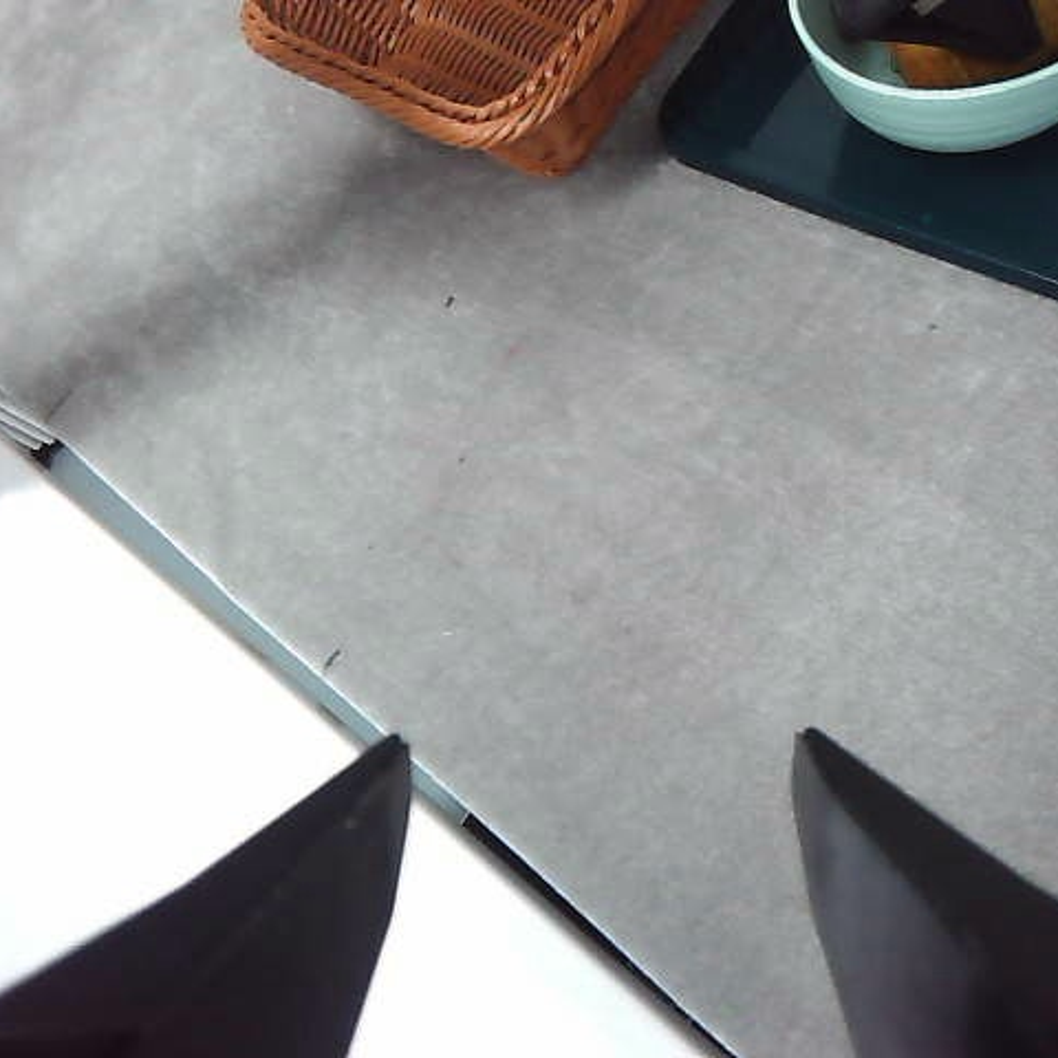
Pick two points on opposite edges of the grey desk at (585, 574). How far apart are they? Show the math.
Actual span ≈ 25.2 cm
Edge pixels: (472, 809), (768, 201)
Span in pixels = √((768 - 472)² + (809 - 201)²) = 676 px
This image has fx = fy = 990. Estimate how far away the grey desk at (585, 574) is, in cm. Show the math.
Depth = focal length × actual span / span in pixels = 990 × 25.2 / 676 = 36.9 cm
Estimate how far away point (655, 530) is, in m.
0.351
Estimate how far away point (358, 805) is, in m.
0.101
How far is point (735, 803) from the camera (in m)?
0.308
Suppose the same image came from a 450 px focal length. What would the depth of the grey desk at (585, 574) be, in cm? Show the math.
Depth = focal length × actual span / span in pixels = 450 × 25.2 / 676 = 16.8 cm
